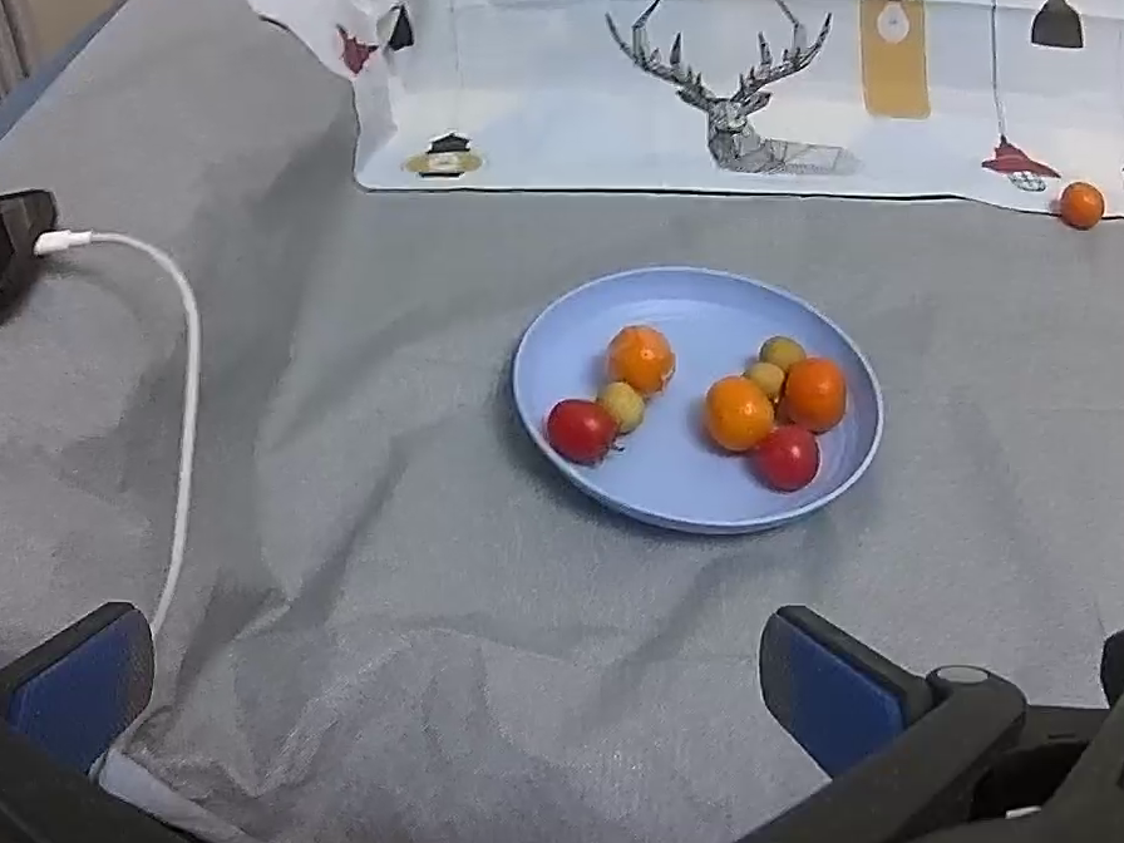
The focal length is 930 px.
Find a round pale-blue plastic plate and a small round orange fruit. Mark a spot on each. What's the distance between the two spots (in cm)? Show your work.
Round pale-blue plastic plate: at (591, 486), depth ≈ 42.8 cm
Small round orange fruit: at (1080, 203), depth ≈ 59.2 cm
Offset across the image ≈ 45.3 cm
Depth offset = 59.2 − 42.8 = 16.4 cm
Straight-line distance = √(offset across the image² + depth offset²) = √(45.3² + 16.4²) = 48.2 cm
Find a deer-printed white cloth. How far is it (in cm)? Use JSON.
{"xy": [742, 53], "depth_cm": 73.0}
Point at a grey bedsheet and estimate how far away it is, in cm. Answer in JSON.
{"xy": [365, 304], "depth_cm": 56.7}
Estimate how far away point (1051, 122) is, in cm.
69.1
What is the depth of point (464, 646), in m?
0.384
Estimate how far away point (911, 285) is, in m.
0.566
